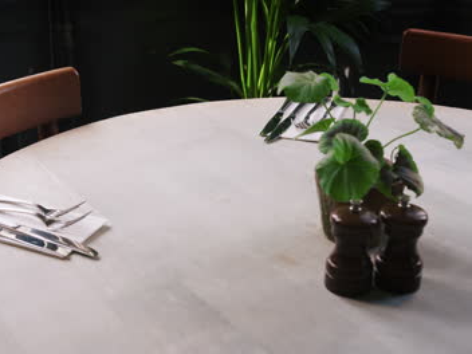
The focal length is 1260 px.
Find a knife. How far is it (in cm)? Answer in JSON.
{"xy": [24, 229], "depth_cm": 159.8}
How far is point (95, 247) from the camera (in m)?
1.58
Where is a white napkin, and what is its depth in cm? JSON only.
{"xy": [34, 221], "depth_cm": 162.3}
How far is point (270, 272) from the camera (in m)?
1.51
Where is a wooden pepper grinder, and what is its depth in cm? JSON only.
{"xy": [401, 248], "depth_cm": 144.8}
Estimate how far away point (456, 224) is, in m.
1.62
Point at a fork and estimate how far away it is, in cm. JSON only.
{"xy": [27, 211], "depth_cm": 164.1}
